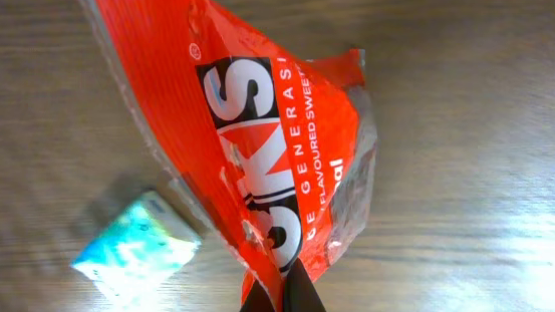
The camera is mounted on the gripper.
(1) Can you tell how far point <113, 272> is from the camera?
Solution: Roughly 22.4 centimeters
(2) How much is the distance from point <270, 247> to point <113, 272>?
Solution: Roughly 18.8 centimeters
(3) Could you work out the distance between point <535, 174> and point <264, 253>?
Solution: Roughly 20.3 centimeters
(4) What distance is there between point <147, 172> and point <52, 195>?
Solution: Roughly 8.1 centimeters
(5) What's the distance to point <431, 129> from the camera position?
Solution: Roughly 20.0 centimeters
